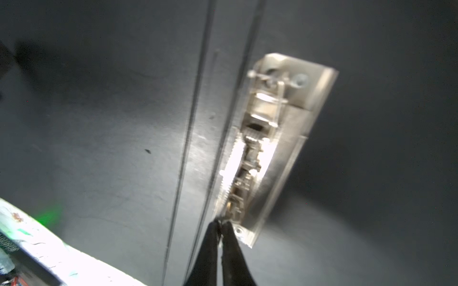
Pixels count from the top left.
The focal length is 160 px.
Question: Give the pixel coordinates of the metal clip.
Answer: [272, 138]

